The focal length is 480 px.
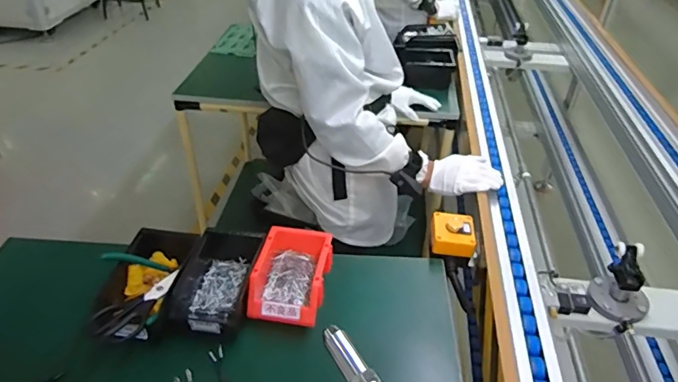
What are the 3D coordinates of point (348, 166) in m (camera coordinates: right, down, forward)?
(0.021, -0.052, 1.033)

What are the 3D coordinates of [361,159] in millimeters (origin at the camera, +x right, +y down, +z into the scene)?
(48, -65, 1003)

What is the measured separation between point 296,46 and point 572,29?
1984mm

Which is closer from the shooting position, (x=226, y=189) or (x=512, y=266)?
(x=512, y=266)

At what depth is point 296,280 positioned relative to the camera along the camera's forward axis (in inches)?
31.16

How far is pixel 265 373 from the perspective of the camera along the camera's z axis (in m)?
0.696

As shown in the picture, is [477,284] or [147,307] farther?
[477,284]

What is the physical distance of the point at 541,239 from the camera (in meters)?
1.717

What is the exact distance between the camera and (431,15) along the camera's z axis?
1.947 m

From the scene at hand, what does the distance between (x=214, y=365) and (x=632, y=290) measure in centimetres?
78.2

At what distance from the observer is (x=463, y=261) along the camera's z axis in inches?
36.09

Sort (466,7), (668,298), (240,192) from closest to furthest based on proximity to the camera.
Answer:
(668,298)
(240,192)
(466,7)

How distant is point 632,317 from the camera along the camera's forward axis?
0.917 metres

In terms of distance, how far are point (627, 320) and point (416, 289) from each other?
430 mm

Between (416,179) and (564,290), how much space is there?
372 mm

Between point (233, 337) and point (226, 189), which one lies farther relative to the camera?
point (226, 189)

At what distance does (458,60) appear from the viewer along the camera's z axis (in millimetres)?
1542

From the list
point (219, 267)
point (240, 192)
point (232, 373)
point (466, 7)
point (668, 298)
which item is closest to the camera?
point (232, 373)

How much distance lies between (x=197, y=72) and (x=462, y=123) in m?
0.876

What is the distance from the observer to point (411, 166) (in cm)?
105.5

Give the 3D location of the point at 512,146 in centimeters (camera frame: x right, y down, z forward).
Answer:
(84.9, -21.7, 236.5)

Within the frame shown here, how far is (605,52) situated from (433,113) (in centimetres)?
109.9

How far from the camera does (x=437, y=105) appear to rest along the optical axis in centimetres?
142.5
